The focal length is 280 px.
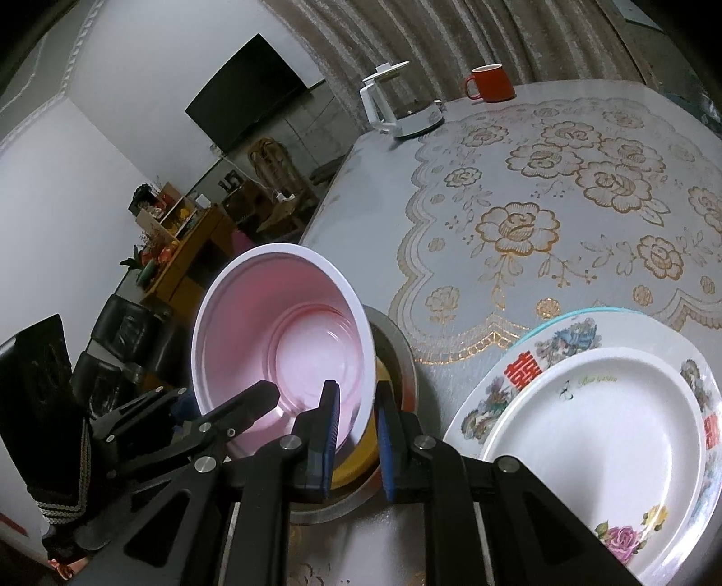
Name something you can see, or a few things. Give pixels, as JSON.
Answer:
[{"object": "lace cloth", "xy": [564, 203]}]

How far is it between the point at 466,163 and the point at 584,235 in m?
0.23

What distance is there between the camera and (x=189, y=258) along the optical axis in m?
2.28

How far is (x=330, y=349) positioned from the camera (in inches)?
6.46

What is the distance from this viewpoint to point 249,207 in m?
2.35

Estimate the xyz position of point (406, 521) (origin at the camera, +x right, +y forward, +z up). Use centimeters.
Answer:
(3.6, 15.2, -14.3)

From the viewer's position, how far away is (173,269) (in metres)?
2.14

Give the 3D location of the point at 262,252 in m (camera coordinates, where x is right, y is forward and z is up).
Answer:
(-0.045, 0.129, 0.031)

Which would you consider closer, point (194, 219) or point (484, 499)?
point (484, 499)

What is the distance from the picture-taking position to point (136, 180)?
2.20m

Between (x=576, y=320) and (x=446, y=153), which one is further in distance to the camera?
(x=446, y=153)

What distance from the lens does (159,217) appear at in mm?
2319

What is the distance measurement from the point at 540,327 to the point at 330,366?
0.15 metres

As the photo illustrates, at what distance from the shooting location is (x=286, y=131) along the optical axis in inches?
69.80

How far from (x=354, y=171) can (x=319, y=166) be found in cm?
175.1

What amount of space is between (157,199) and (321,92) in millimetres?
2155

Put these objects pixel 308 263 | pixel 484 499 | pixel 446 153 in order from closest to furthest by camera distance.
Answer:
pixel 484 499
pixel 308 263
pixel 446 153

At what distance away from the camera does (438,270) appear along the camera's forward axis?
26.6 centimetres
